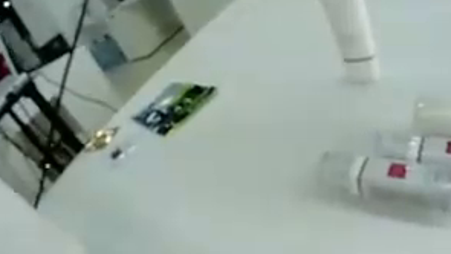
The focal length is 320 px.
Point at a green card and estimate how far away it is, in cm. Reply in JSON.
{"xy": [175, 109], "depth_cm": 54.6}
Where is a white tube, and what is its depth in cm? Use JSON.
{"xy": [340, 5], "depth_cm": 30.3}
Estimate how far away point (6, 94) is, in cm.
56.0
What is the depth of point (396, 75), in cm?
33.5
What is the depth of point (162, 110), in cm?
56.4
